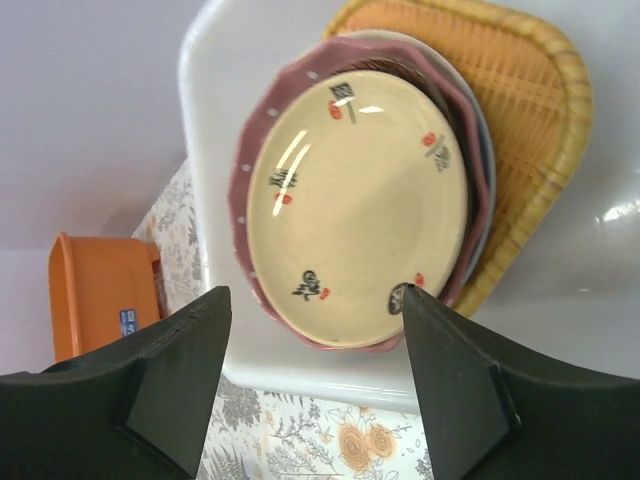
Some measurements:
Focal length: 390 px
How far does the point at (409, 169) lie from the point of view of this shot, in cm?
That's 20.1 cm.
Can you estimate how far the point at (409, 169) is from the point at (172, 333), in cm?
Straight line: 14.7 cm.
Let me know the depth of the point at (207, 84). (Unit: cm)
35.7 cm.
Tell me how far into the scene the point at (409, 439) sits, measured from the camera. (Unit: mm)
I'd estimate 340 mm.
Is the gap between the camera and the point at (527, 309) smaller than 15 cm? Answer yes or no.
no
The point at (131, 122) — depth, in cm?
Roughly 55.9 cm.
